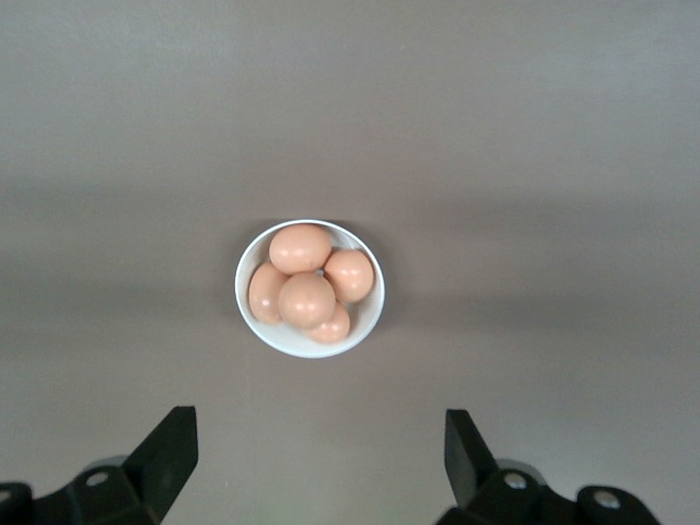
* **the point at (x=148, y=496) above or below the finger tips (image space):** below
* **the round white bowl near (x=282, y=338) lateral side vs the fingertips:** left
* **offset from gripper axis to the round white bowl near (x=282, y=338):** left by 1.8 inches, then down by 1.0 inches
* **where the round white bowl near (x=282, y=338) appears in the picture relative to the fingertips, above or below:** above
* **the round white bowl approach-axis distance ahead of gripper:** 7.6 inches
